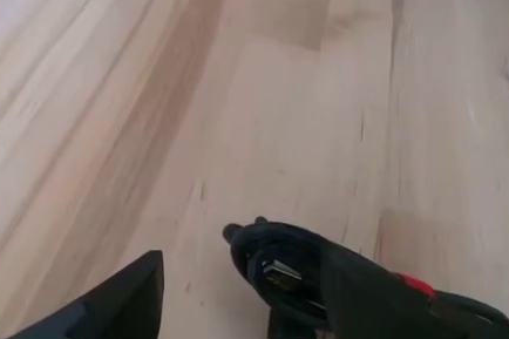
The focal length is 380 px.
so is the black USB plug seen at (276,271) left of the tool tip or what
Reply YES or NO. NO
How far must I push the gripper forward so the fingertips line up with the black USB plug seen at (276,271)? 0.6 in
